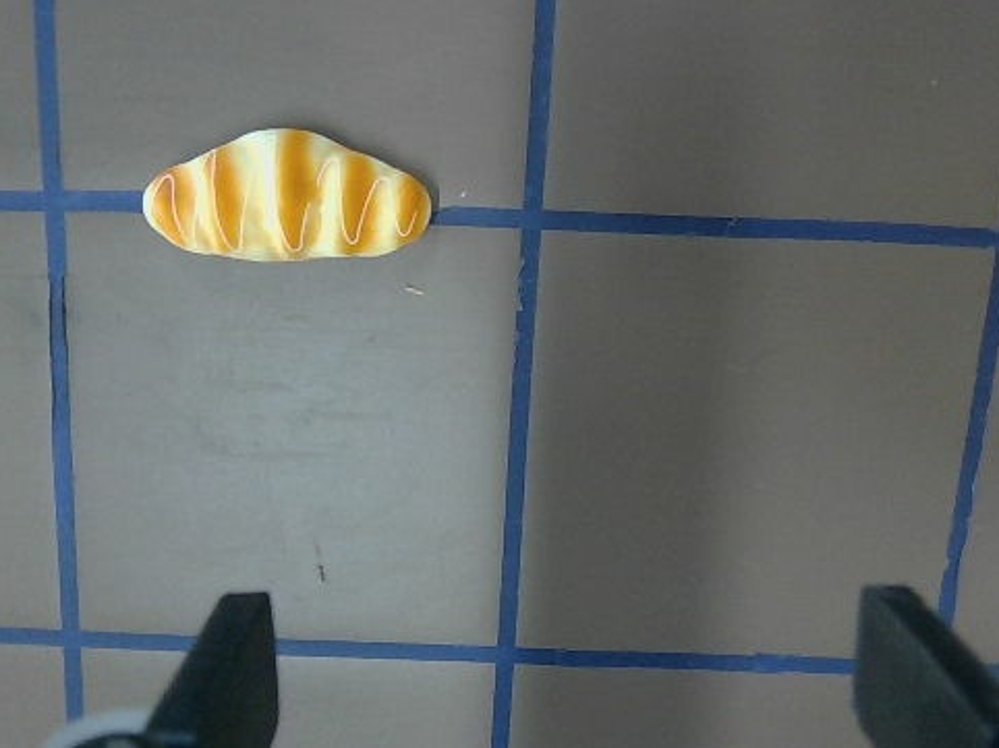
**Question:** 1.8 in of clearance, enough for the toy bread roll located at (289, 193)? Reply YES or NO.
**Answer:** NO

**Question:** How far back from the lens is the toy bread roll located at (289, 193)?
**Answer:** 44.0 cm

